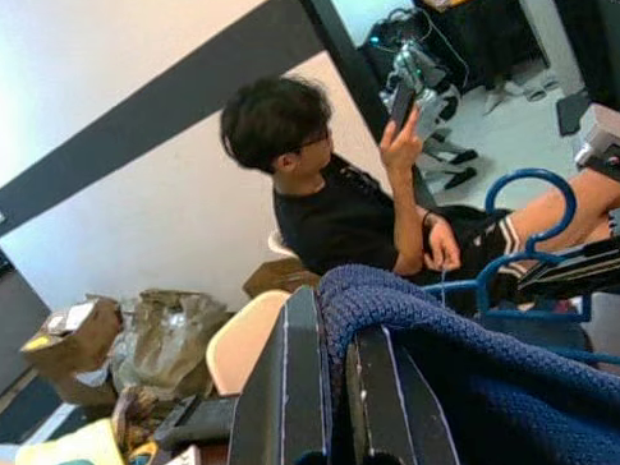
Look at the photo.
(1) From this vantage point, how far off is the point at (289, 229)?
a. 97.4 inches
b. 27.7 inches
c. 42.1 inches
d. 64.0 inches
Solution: c.
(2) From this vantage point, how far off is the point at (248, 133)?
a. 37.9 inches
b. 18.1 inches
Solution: a.
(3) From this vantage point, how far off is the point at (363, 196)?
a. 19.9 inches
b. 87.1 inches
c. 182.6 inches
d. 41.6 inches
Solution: d.
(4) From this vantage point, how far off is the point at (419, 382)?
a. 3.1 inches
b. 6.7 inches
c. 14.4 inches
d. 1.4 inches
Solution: a.
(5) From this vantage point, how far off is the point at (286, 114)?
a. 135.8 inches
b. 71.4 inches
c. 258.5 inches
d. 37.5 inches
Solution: d.
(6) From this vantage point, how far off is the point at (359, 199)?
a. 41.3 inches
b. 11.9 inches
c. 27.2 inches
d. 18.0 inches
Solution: a.
